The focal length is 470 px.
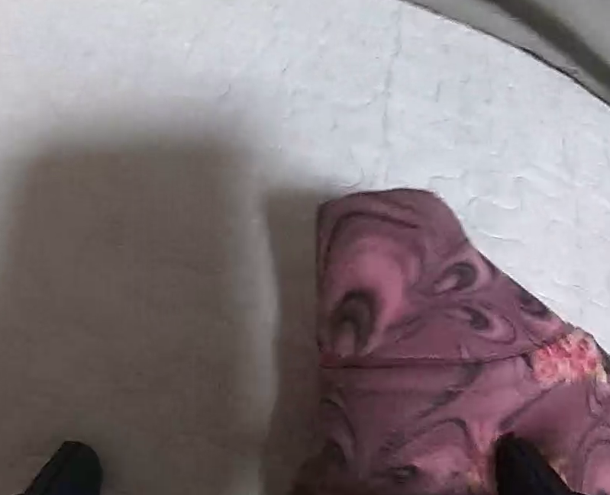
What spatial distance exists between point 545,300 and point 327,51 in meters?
0.132

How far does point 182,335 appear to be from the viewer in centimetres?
12.2

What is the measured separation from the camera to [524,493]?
82 mm

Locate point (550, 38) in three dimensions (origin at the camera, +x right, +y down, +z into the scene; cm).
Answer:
(12.9, -11.5, 20.8)

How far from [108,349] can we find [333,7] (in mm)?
177

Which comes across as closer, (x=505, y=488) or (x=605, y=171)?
(x=505, y=488)

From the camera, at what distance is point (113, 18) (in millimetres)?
170

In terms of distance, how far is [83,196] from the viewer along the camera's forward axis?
0.436 feet

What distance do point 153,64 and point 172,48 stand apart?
12 millimetres

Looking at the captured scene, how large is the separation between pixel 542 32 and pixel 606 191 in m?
0.089

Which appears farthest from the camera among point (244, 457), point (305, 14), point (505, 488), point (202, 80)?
point (305, 14)

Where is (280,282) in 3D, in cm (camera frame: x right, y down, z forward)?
(-0.7, 1.0, 13.5)

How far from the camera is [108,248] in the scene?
128mm

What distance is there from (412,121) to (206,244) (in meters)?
0.098

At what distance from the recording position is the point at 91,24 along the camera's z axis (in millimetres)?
167

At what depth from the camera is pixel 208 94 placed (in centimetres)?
16.0

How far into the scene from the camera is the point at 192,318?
0.125m

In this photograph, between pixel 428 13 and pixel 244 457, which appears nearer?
pixel 244 457

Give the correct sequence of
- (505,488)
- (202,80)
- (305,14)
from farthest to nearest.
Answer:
1. (305,14)
2. (202,80)
3. (505,488)

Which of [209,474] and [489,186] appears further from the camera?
[489,186]

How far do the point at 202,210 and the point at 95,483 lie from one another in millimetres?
83

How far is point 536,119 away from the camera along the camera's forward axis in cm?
20.4

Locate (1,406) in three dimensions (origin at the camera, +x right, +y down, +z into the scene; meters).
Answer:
(-0.081, 0.040, 0.101)
